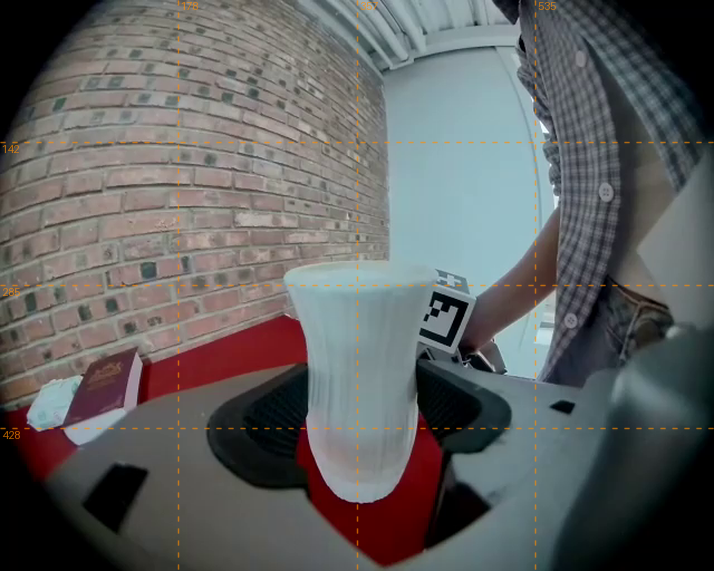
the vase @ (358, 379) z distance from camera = 7.2 centimetres
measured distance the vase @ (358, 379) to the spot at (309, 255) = 65.5 centimetres
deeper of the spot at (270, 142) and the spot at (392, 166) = the spot at (392, 166)
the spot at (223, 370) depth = 29.3 centimetres
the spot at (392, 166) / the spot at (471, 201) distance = 63.7 centimetres
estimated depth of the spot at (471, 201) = 96.1 centimetres
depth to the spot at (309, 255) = 67.3 centimetres
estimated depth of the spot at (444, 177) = 100.0 centimetres
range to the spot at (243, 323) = 47.2 centimetres
